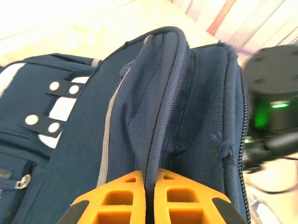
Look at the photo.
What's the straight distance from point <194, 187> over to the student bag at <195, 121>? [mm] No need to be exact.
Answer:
approximately 38 mm
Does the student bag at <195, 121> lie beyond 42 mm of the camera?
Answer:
yes
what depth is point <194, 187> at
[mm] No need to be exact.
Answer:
approximately 71 mm
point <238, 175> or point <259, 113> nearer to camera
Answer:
point <238, 175>
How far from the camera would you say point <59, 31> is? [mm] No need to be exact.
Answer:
approximately 451 mm
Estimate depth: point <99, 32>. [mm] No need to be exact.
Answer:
approximately 481 mm
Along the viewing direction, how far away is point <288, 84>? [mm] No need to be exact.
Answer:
approximately 138 mm
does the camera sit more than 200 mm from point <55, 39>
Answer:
yes
